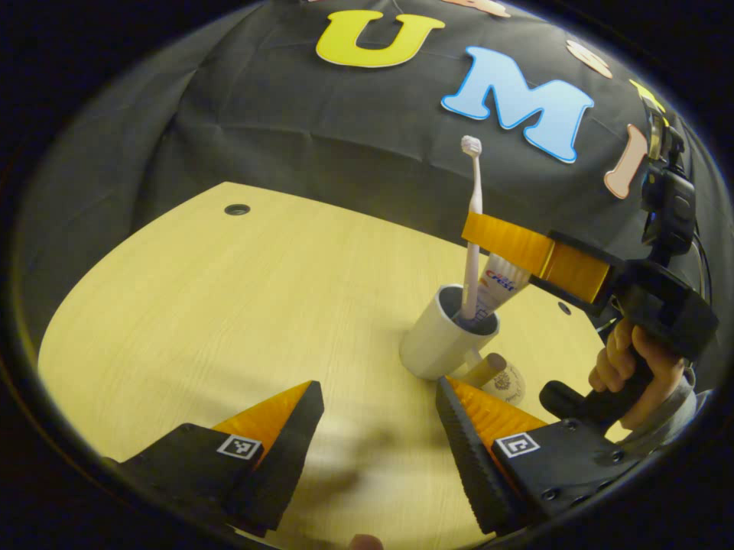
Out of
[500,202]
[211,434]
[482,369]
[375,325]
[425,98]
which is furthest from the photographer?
[500,202]

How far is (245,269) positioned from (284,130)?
17.67 inches

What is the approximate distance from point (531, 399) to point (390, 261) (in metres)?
0.386

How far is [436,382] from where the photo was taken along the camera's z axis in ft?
0.900

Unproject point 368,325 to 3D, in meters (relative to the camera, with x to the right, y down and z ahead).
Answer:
(0.001, 0.078, 0.324)

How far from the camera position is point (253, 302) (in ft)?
0.977

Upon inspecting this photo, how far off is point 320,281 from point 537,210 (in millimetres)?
616

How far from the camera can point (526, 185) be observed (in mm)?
512

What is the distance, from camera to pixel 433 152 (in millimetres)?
514

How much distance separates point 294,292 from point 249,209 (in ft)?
0.990

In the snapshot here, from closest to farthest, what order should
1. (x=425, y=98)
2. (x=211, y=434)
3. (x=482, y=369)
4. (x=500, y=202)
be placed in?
(x=211, y=434) < (x=482, y=369) < (x=425, y=98) < (x=500, y=202)

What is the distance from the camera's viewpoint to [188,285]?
0.281 metres

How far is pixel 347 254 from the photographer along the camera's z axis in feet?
1.477

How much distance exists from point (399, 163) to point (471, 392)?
0.574m

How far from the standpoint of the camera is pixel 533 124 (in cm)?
40.8

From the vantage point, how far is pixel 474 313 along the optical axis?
0.718 feet

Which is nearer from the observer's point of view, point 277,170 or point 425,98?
point 425,98

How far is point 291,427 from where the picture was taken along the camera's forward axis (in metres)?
0.093

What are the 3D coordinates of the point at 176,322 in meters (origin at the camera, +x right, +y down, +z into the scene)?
(-0.238, 0.064, 0.230)

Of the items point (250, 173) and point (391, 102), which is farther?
point (250, 173)

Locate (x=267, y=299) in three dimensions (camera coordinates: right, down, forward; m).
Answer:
(-0.134, 0.036, 0.310)

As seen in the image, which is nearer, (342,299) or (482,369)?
(482,369)

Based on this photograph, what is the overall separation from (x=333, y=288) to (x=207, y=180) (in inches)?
24.84
